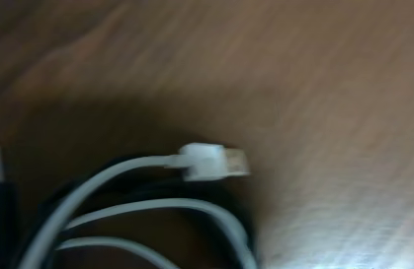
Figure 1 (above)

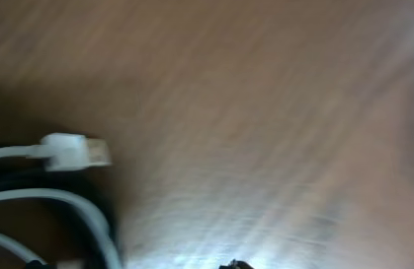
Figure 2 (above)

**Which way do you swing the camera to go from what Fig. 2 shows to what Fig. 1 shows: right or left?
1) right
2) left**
2

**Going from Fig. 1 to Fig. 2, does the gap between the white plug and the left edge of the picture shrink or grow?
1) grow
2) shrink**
2

